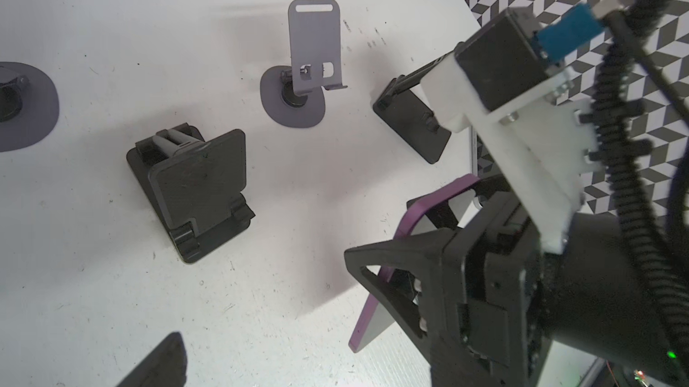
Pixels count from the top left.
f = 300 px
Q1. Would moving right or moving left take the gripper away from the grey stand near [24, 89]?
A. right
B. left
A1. A

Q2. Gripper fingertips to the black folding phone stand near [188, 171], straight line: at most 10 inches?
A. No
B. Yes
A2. B

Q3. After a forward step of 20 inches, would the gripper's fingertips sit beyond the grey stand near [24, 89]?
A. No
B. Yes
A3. B

